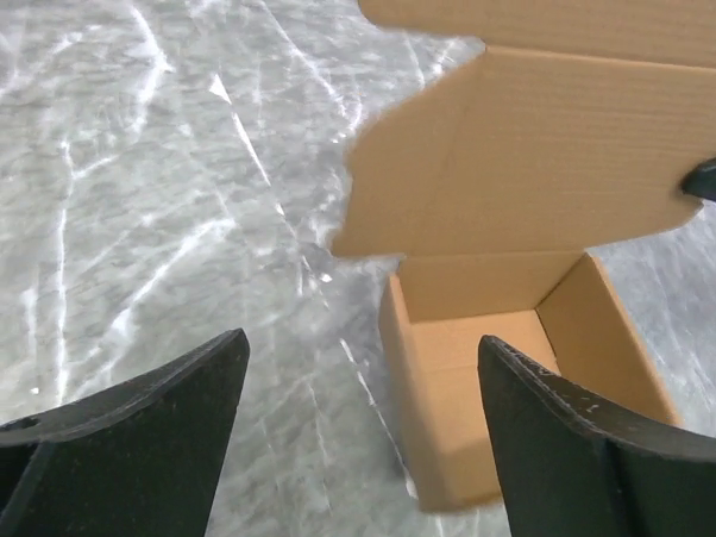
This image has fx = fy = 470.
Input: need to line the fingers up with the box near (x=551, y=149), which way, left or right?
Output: Right
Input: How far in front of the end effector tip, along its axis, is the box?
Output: Roughly 7.5 centimeters
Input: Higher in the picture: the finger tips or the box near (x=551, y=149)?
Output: The box near (x=551, y=149)
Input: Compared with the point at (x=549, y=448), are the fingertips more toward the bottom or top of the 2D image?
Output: Top
